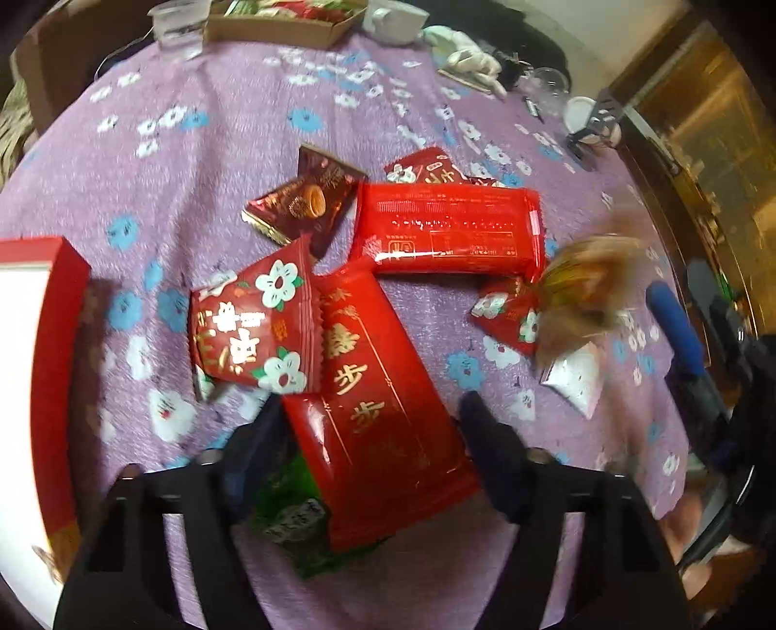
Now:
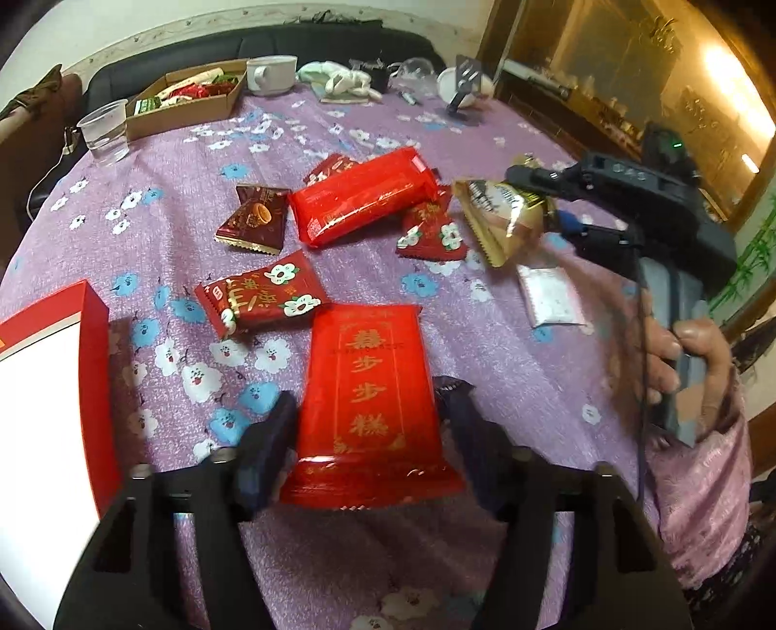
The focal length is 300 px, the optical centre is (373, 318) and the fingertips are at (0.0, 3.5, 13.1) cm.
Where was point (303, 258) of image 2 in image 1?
[340, 286]
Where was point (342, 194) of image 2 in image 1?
[427, 220]
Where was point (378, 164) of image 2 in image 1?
[486, 196]
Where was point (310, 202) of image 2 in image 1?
[382, 210]
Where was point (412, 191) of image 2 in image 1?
[515, 262]
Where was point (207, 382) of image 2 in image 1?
[176, 421]
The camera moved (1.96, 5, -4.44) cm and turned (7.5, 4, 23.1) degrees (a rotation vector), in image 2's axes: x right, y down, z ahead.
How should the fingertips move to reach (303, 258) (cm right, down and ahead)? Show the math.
Match in image 1: (340, 286)
Lens distortion: small
Corrected for the turn = (340, 286) rotated by (-7.5, -4, -23.1) degrees = (317, 344)
Shift in y = 344 − 258 = 86 px
Pixels from centre = 344 − 318 = 26 px
Depth = (focal length × move down − pixels from centre × move ahead) / shift = (300 × 5 − 26 × (-4.44)) / 86 = (1500 − (-115.44)) / 86 = 1615.44 / 86 = 18.8 cm
Right of the camera ≈ -4.5 cm
Down from the camera ≈ -3.9 cm
From the fingertips = (right, down, depth) − fingertips = (-4.5, -3.9, 18.8) − (0.0, 3.5, 13.1) = (-4.5, -7.4, 5.7) cm
Is that point where the fingertips would close? no
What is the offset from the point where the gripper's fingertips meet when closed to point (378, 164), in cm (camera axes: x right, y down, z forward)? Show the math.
Match in image 1: (486, 196)
Lens distortion: noticeable, but triangulation still works here
Corrected for the turn = (486, 196) rotated by (-7.5, -4, -23.1) degrees = (413, 213)
Shift in y = 213 − 164 = 49 px
Pixels from centre = 213 − 318 = -105 px
Depth = (focal length × move down − pixels from centre × move ahead) / shift = (300 × 5 − (-105) × (-4.44)) / 49 = (1500 − 466.2) / 49 = 1033.8 / 49 = 21.1 cm
Right of the camera ≈ 0.4 cm
Down from the camera ≈ -12.0 cm
From the fingertips = (right, down, depth) − fingertips = (0.4, -12.0, 21.1) − (0.0, 3.5, 13.1) = (0.4, -15.5, 8.0) cm
Is that point where the fingertips would close? no
